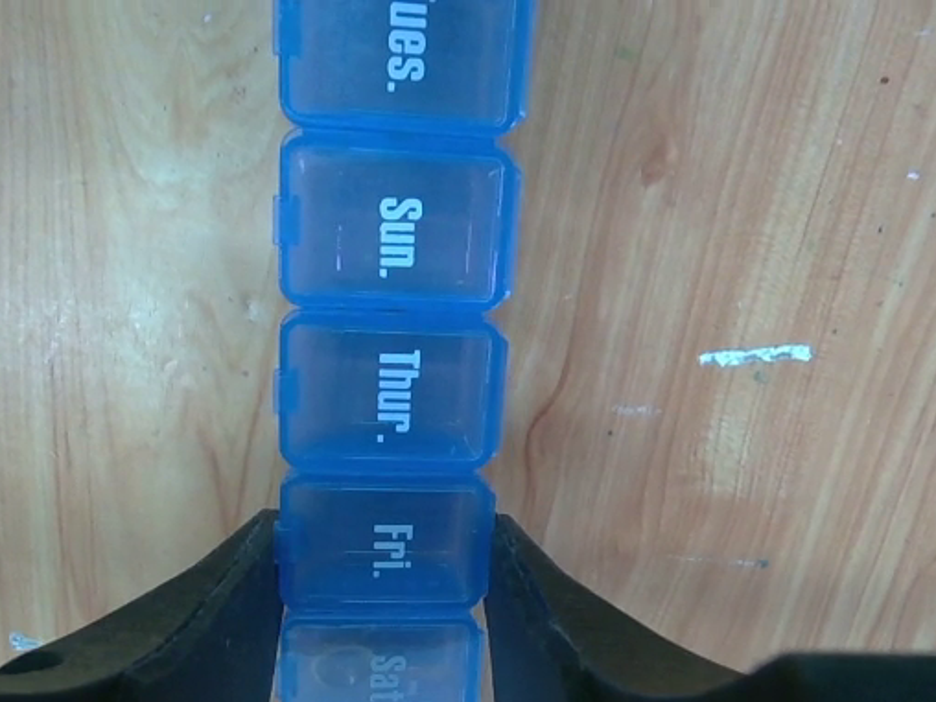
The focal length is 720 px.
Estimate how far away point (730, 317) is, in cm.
15.2
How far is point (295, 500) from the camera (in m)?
0.127
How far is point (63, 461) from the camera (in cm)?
14.4
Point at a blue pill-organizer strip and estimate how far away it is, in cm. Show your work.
Pixel: (398, 192)
Endpoints: (279, 370), (505, 370)
Size in pixels = 505 - 279 = 226 px
Real size ≈ 3.9 cm
Distance = focal length * real size / size in pixels = 720 * 3.9 / 226 = 12.4 cm
